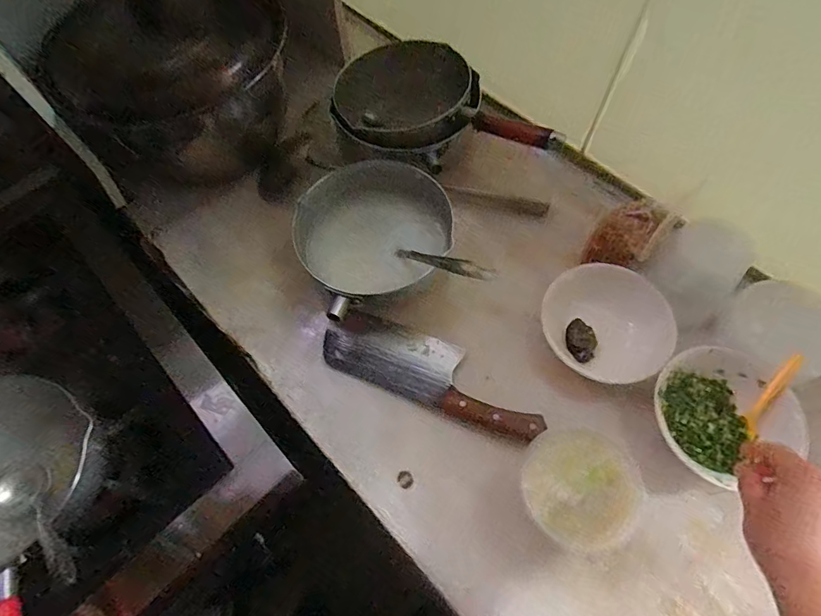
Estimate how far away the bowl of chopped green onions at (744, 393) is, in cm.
48.2
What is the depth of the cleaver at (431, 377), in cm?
52.9
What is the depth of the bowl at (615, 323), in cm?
53.0
